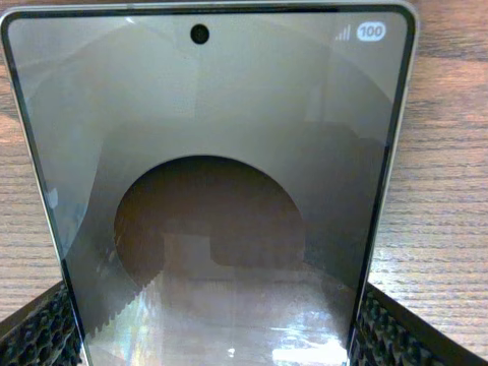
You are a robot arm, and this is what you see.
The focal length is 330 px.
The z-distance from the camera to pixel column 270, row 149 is 83 millimetres.
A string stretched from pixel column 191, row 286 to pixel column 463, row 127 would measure 90 millimetres.
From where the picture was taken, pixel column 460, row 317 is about 115 millimetres away.
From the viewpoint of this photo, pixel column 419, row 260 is 107 millimetres away.
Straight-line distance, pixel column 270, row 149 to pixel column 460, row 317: 91 millimetres.
